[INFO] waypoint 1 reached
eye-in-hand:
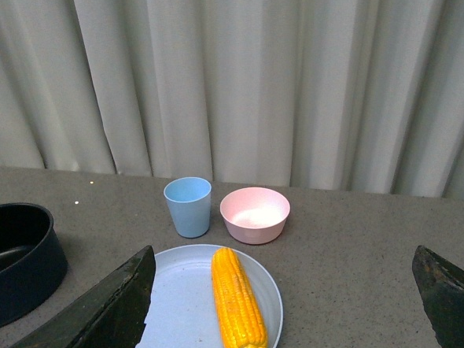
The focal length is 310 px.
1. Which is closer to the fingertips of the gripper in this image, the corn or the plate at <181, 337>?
The corn.
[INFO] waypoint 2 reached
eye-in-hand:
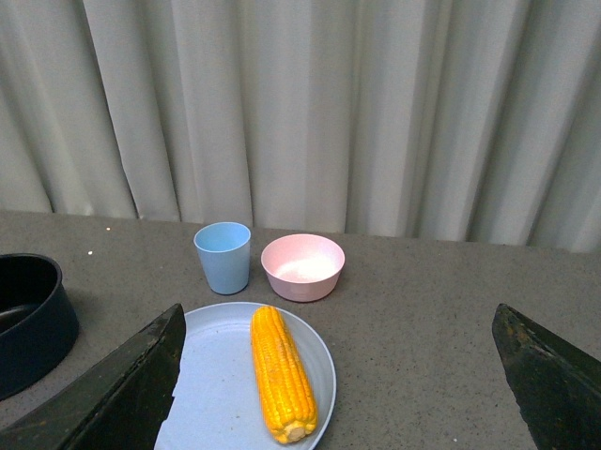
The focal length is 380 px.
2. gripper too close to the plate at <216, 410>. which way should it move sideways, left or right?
Right.
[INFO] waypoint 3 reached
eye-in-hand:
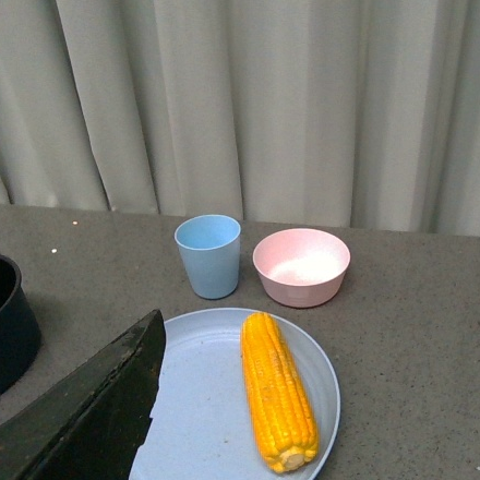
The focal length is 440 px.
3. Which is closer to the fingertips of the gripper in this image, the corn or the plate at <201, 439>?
The corn.
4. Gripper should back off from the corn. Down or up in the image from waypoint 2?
Up.
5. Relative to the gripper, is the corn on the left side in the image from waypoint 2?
Yes.
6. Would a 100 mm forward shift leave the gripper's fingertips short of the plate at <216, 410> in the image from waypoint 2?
Yes.
